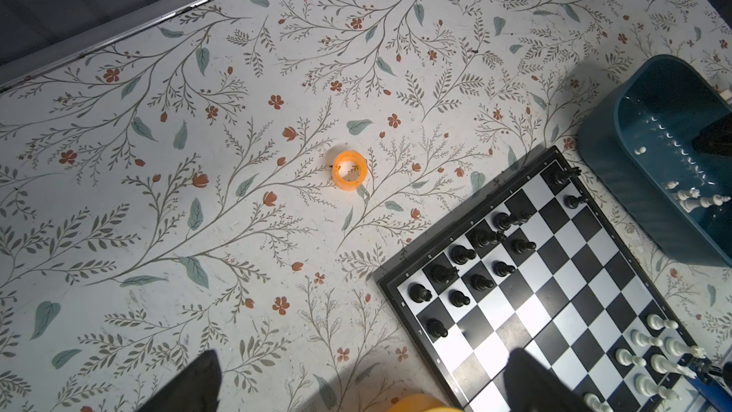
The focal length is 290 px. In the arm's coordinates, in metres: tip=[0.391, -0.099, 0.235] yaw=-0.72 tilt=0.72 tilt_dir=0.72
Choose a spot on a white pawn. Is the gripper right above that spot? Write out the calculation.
White pawn: at (625, 358)
Going straight down, the gripper lands at: (334, 305)
Error right in the image: about 0.320 m
Error up in the image: about -0.056 m
Image right, in the arm's axes = (cos(yaw), sin(yaw)) = (cos(-0.72), sin(-0.72)) = (0.752, -0.659)
Image up, in the arm's axes = (-sin(yaw), cos(yaw)) = (0.659, 0.752)
Move = error right * image right + error up * image up = 0.320 * (0.752, -0.659) + (-0.056) * (0.659, 0.752) = (0.204, -0.253) m
New position = tip + move = (0.391, -0.099) + (0.204, -0.253) = (0.595, -0.352) m
Distance to move = sqrt(0.204^2 + (-0.253)^2) = 0.325 m
Lined up (within 0.02 m)? 0.325 >= 0.02, so no
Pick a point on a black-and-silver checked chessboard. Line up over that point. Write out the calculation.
Black-and-silver checked chessboard: at (567, 308)
Going straight down, the gripper lands at: (334, 305)
Error right in the image: about 0.263 m
Error up in the image: about -0.006 m
Image right, in the arm's axes = (cos(yaw), sin(yaw)) = (cos(-0.72), sin(-0.72)) = (0.752, -0.659)
Image up, in the arm's axes = (-sin(yaw), cos(yaw)) = (0.659, 0.752)
Move = error right * image right + error up * image up = 0.263 * (0.752, -0.659) + (-0.006) * (0.659, 0.752) = (0.194, -0.178) m
New position = tip + move = (0.391, -0.099) + (0.194, -0.178) = (0.585, -0.277) m
Distance to move = sqrt(0.194^2 + (-0.178)^2) = 0.263 m
Lined up before the move (within 0.02 m)? 0.263 >= 0.02, so no
